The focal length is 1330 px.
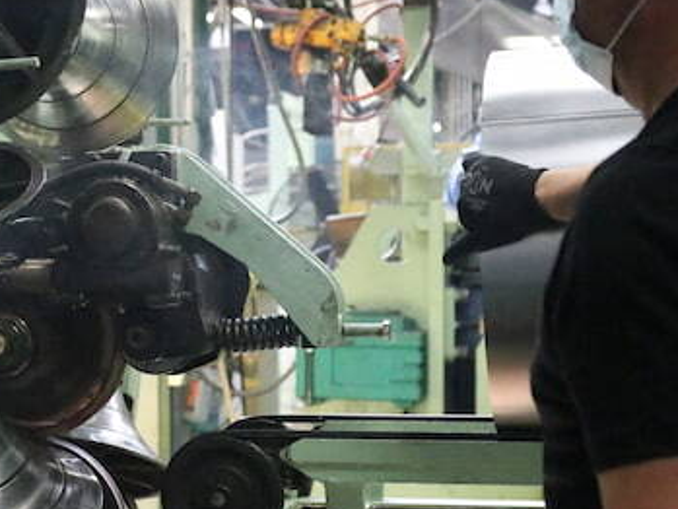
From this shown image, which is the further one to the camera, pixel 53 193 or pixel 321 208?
pixel 321 208

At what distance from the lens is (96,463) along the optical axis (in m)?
2.83

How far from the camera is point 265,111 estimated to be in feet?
38.7

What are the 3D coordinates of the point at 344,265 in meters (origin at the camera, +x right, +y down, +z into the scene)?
(0.02, 0.05, 5.75)

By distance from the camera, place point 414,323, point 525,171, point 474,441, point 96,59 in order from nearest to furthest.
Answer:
point 525,171 → point 474,441 → point 96,59 → point 414,323

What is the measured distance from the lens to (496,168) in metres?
2.03

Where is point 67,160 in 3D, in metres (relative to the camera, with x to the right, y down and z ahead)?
(-0.59, -0.20, 2.83)

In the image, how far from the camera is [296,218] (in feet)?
26.2

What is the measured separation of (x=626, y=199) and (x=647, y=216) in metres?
0.02

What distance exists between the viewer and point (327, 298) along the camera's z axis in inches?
105

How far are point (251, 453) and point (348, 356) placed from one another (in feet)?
9.91

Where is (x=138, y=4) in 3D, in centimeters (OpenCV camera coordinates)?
(-46, -57, 302)

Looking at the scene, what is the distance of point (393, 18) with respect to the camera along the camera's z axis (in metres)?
8.61

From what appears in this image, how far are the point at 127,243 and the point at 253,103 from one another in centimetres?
859

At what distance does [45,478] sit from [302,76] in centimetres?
367

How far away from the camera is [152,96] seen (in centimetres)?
306

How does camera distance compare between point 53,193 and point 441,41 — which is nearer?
point 53,193

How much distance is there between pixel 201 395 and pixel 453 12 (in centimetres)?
337

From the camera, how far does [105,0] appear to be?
9.68 feet

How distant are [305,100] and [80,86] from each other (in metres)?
3.02

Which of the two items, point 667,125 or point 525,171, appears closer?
point 667,125

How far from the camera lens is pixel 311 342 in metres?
2.67

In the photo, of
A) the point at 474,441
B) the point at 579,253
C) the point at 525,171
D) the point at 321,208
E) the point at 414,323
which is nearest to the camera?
the point at 579,253
